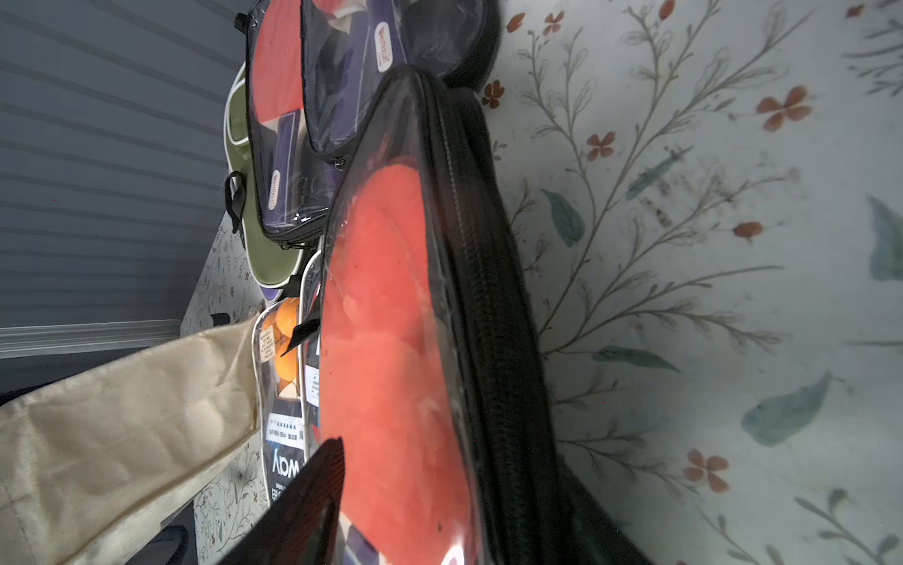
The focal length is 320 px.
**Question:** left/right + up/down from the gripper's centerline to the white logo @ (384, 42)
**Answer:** The offset is 3.9 cm left and 12.5 cm up.

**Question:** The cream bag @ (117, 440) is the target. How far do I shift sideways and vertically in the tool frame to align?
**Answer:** To line the gripper up with the cream bag @ (117, 440) in its own frame, it should move 32.0 cm left and 18.7 cm down.

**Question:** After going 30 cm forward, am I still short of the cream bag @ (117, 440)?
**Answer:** no

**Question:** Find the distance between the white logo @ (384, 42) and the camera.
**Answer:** That's 21.3 cm.

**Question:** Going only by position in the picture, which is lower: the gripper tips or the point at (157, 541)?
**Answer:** In the picture, the point at (157, 541) appears lower than the gripper tips.

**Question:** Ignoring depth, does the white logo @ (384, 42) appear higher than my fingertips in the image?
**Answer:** Yes.

